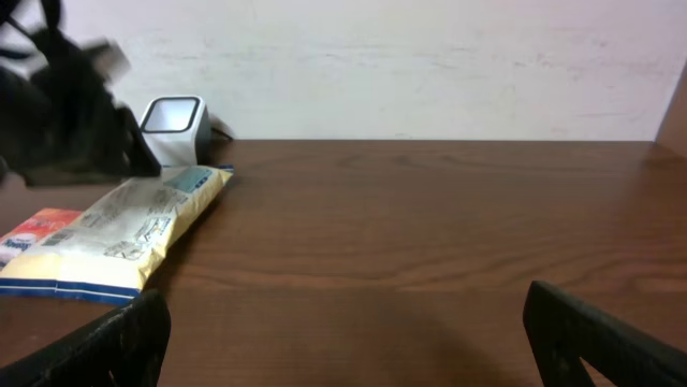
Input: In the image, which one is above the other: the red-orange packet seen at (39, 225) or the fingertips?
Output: The red-orange packet seen at (39, 225) appears above the fingertips in the image.
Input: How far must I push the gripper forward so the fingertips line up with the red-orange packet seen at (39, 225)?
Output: 23.0 centimetres.
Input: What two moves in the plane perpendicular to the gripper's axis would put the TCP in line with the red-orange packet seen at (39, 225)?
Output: You'd move 30.7 centimetres to the left and 10.5 centimetres down.
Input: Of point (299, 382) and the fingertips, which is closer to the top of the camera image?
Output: The fingertips are closer to the top edge than point (299, 382).
